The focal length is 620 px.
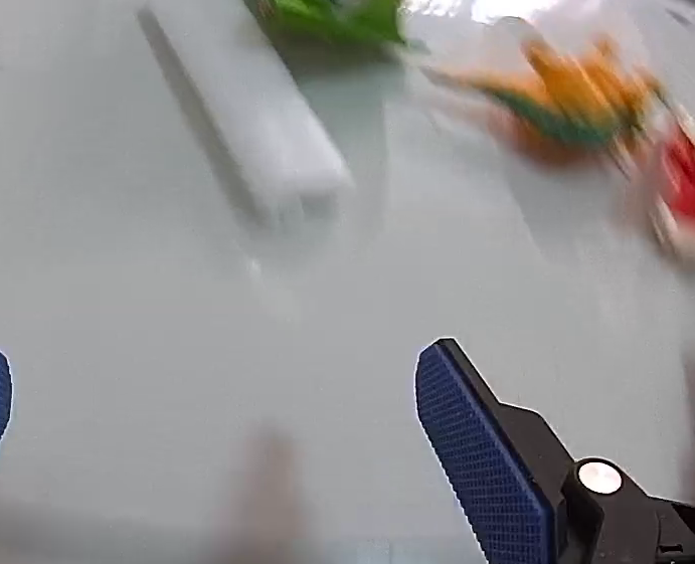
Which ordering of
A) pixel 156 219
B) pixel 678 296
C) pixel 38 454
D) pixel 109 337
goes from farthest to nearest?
pixel 678 296 → pixel 156 219 → pixel 109 337 → pixel 38 454

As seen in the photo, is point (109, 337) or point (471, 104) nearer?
point (109, 337)

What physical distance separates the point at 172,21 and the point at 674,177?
23.0 cm

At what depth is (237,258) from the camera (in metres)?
0.187

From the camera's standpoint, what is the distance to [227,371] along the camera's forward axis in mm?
168

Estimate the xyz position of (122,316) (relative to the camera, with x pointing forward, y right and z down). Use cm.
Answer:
(16.6, -6.3, 1.1)

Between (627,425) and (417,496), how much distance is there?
0.274 feet

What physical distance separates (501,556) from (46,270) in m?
0.144

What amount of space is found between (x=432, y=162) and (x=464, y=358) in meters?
0.136

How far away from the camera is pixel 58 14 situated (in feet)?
0.717

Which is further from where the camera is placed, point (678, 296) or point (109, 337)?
point (678, 296)

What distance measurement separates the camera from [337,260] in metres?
0.197

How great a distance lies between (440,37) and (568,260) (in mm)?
124

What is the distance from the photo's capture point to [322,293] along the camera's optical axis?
7.47 inches

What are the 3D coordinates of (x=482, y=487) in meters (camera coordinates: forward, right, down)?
(0.093, 0.022, 0.032)

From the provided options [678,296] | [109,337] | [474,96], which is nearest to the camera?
[109,337]

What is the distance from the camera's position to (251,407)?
16.4 centimetres

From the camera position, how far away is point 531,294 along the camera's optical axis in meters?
0.214

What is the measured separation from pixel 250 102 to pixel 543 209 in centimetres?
12.1

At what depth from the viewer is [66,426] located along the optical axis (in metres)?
0.145

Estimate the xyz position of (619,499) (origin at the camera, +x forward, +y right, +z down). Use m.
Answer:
(0.077, 0.039, 0.031)

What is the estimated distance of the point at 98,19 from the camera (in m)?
0.223

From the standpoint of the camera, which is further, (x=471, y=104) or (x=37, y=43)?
(x=471, y=104)
